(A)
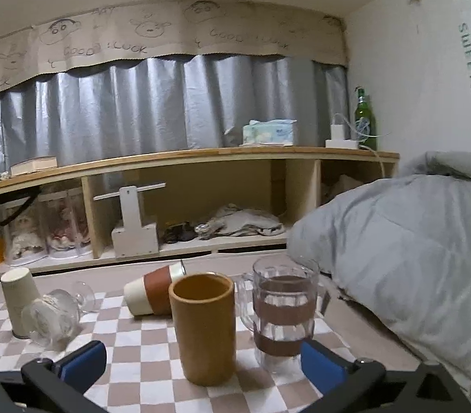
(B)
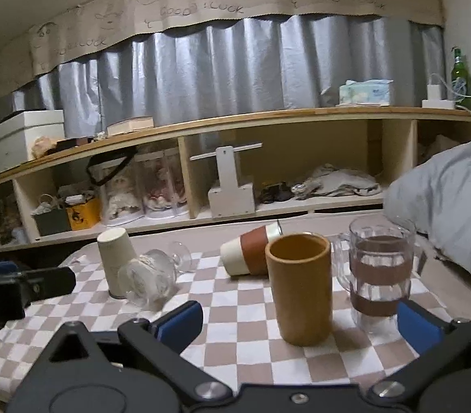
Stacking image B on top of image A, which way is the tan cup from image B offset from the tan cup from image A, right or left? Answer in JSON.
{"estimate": "right"}
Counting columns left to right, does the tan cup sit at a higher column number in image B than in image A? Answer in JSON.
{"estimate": "yes"}
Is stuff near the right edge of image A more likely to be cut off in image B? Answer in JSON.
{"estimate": "yes"}
